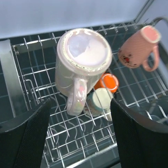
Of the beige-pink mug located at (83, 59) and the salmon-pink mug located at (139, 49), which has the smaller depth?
the beige-pink mug

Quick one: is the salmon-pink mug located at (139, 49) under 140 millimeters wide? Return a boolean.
true

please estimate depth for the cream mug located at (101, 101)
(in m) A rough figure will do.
0.47 meters

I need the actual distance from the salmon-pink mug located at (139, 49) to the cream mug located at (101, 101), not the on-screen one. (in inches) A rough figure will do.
9 inches

